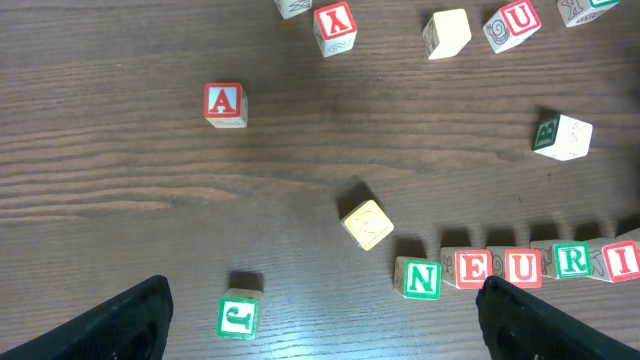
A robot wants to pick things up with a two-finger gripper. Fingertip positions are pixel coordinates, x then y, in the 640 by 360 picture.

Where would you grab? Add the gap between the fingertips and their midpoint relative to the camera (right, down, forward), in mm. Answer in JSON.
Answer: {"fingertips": [[200, 110], [260, 110]], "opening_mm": 52, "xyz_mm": [-82, -62, 288]}

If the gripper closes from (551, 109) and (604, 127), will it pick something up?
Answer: No

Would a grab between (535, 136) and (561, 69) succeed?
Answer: No

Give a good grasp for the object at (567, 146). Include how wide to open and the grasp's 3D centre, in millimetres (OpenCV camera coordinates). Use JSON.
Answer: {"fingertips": [[548, 100], [562, 182]], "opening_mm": 78, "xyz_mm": [217, -37, 300]}

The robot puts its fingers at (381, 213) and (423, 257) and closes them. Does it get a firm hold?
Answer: No

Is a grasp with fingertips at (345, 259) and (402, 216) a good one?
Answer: Yes

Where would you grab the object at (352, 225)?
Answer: [[339, 242], [386, 204]]

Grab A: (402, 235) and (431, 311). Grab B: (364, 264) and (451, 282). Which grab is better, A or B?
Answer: A

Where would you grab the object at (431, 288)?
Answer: [[410, 242], [416, 307]]

